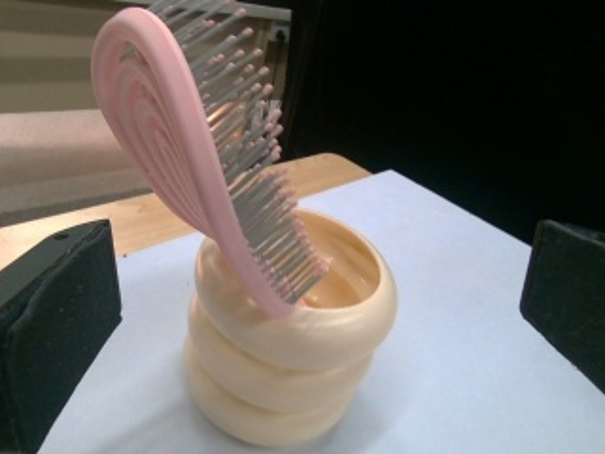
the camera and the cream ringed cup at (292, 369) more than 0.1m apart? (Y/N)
Y
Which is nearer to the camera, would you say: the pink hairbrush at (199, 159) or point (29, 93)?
the pink hairbrush at (199, 159)
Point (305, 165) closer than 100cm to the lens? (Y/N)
Y
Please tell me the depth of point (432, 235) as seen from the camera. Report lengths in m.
0.460m
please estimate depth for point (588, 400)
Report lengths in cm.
31.5cm
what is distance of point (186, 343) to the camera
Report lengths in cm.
23.1cm
